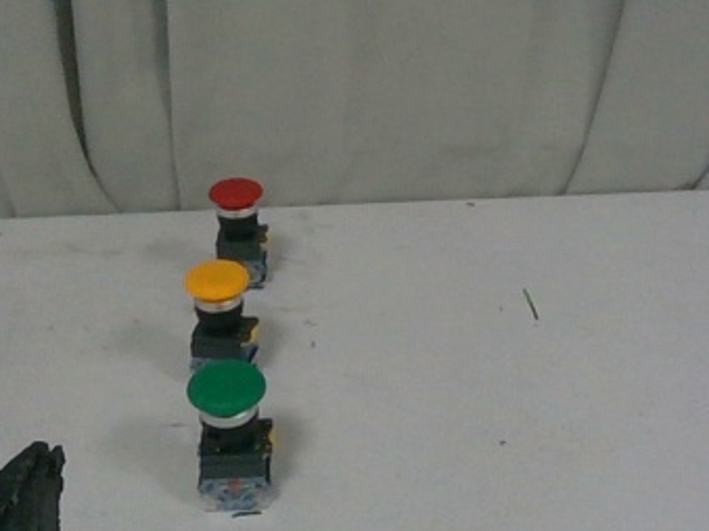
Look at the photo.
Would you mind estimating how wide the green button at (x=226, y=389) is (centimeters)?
Around 3.7 cm.
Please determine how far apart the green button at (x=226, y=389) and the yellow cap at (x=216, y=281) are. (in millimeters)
Around 99 mm.
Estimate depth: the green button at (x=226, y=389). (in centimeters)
Around 40.0 cm.
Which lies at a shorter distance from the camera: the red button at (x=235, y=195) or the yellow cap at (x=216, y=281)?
The yellow cap.
